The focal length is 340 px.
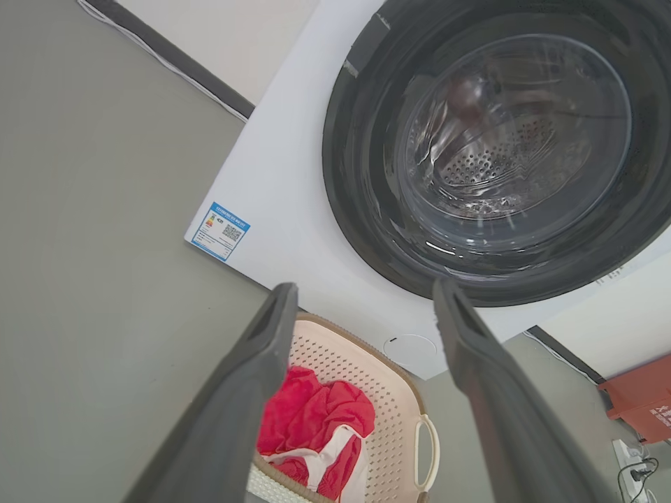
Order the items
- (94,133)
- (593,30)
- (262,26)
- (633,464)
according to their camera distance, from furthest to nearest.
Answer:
1. (633,464)
2. (262,26)
3. (94,133)
4. (593,30)

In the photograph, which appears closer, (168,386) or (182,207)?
(168,386)

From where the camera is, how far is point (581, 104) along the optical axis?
0.44 meters

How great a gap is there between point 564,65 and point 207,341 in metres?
0.67

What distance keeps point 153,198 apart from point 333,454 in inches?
23.19

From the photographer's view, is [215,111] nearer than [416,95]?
No

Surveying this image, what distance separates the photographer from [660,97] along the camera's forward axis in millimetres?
387

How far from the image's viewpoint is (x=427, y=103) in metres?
0.49

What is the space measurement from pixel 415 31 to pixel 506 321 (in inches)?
20.89

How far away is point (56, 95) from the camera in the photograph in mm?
726

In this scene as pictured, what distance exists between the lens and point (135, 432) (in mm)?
467

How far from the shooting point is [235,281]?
0.72 m

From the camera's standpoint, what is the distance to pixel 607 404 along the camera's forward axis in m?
1.66

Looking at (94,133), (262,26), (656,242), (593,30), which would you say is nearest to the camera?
(593,30)

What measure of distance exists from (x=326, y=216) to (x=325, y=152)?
0.12m

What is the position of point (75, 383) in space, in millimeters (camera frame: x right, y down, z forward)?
(-337, 172, 464)

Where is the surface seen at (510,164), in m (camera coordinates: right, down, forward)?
(0.284, -0.142, 0.540)

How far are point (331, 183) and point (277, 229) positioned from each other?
6.29 inches

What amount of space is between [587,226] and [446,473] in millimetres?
623

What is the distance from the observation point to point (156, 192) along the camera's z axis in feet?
2.43

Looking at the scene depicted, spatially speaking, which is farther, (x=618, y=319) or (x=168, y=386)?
(x=618, y=319)

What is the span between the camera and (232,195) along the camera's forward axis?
2.125 feet

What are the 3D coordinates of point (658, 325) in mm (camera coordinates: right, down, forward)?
(1500, 344, 1416)
